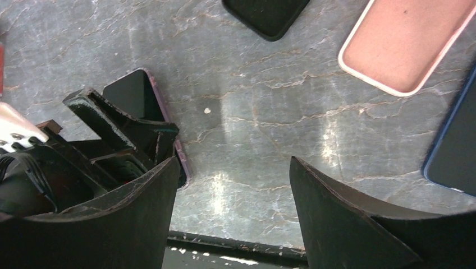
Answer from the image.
Q: Where would the pink case at 404,42 land, bottom or top, once the image is given a quarter-turn clockwise?
a) bottom
b) top
A: a
Q: Would the pink case at 404,42 sit on the right once the photo is rotated through 180 degrees?
a) no
b) yes
A: a
